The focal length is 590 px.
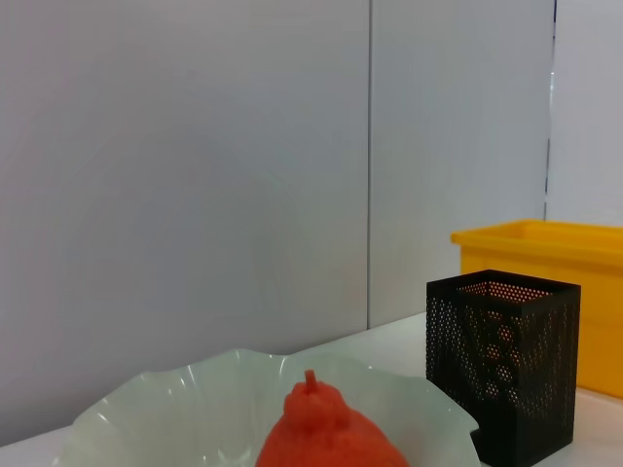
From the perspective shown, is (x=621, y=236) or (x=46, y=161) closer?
(x=46, y=161)

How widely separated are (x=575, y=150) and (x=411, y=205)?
0.338 metres

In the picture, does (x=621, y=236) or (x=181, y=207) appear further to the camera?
(x=621, y=236)

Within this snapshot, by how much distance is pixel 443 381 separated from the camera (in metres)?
0.401

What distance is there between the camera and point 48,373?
0.443 metres

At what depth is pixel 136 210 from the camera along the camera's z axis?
1.539 feet

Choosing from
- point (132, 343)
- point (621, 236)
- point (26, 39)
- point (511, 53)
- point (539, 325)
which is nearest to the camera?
point (539, 325)

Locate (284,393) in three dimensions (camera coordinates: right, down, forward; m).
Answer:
(-0.014, 0.108, 0.406)

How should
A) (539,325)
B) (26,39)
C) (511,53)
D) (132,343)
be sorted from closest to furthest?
1. (539,325)
2. (26,39)
3. (132,343)
4. (511,53)

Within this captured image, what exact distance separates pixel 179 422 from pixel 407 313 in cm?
37.7

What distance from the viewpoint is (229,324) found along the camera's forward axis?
1.762 feet

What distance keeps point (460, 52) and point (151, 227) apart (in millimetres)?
447

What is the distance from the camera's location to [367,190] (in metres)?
0.633

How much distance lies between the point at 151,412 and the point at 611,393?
0.356 metres

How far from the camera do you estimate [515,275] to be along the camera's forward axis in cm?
42.7

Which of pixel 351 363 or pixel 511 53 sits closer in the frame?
pixel 351 363

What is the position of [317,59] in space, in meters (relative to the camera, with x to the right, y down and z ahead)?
(0.012, -0.169, 0.569)

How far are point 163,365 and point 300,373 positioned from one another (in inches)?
5.86

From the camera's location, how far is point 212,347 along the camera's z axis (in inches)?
20.87

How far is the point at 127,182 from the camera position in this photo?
462 millimetres

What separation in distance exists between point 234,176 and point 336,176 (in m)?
0.124

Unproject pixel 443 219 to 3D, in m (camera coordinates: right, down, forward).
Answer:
(0.170, -0.021, 0.730)

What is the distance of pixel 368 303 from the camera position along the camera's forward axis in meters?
0.653
